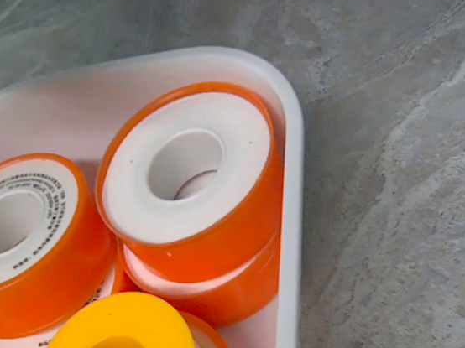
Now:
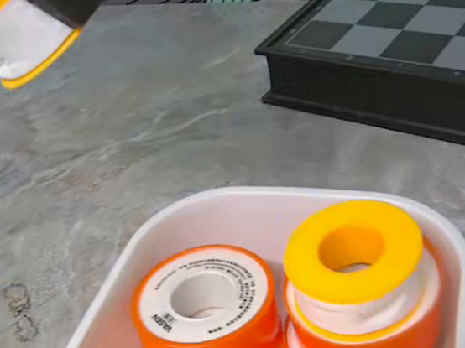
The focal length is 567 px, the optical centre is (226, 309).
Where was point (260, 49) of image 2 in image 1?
out of view
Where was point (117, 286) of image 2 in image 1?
out of view
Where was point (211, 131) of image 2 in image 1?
[35, 15]
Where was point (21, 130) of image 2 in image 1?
out of view
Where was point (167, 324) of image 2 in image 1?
out of view
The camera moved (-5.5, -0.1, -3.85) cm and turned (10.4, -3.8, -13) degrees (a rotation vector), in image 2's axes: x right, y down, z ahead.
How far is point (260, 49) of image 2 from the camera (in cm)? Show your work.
Match in image 1: out of view, so can't triangulate
Depth: about 44.3 cm
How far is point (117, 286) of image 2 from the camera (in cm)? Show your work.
Match in image 1: out of view, so can't triangulate
Depth: about 26.7 cm
